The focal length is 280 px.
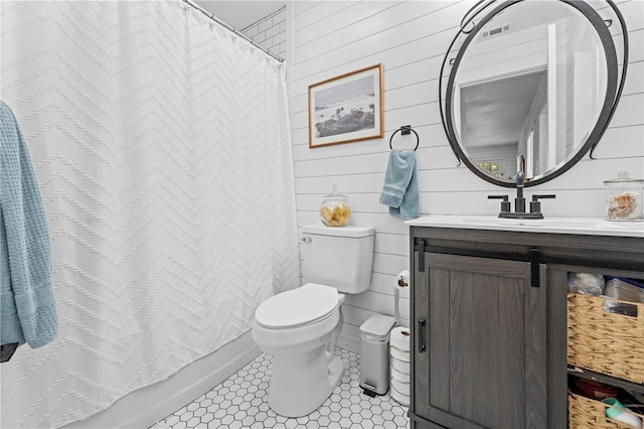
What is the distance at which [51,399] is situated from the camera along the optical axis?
3.39 feet

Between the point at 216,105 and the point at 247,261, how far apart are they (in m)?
0.95

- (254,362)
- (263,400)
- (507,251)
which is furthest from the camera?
(254,362)

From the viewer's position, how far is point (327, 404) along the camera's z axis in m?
1.47

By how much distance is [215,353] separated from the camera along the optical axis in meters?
1.63

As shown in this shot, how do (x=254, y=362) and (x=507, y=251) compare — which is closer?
(x=507, y=251)

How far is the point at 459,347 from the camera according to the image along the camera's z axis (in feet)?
3.56

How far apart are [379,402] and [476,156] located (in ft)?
4.47

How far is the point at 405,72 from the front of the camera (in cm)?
163

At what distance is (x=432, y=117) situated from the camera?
155 cm

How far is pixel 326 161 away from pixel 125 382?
5.28 ft

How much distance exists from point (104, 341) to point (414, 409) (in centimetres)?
132

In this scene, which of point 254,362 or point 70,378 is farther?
point 254,362

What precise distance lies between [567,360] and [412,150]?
44.3 inches

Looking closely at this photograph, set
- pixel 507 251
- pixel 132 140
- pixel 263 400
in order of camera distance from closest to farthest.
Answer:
pixel 507 251, pixel 132 140, pixel 263 400

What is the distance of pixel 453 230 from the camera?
110 centimetres

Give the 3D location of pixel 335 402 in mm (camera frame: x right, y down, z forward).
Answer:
(71, 982, 1480)

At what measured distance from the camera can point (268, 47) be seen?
2.28 metres

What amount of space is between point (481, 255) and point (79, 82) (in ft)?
5.46

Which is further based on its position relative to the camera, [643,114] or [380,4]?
[380,4]

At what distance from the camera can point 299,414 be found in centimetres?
138

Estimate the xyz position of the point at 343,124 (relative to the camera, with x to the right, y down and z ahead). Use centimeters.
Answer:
(14, -60, 189)

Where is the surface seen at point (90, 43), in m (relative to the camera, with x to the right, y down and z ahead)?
(-0.92, -0.67, 1.12)
